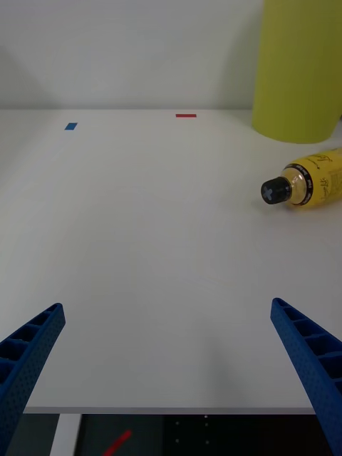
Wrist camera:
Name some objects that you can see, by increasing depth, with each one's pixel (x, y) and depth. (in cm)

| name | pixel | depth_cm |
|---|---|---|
| yellow bottle | [313, 180] | 33.2 |
| yellow-green cylinder | [298, 94] | 46.0 |

